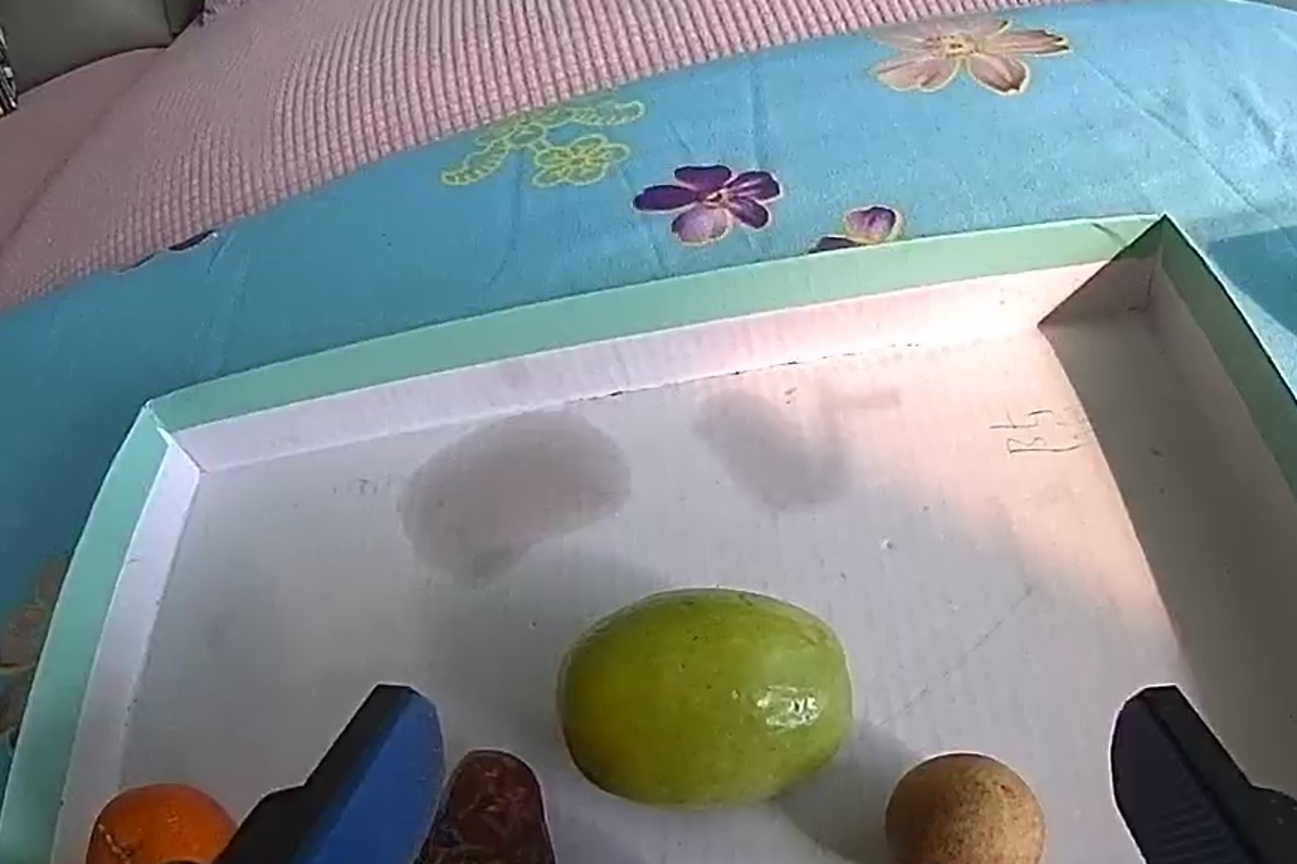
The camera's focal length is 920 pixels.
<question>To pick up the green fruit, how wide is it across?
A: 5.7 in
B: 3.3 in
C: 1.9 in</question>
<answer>C</answer>
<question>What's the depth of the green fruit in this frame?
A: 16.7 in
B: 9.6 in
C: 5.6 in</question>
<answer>C</answer>
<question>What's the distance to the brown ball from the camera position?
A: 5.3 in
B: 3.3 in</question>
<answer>A</answer>
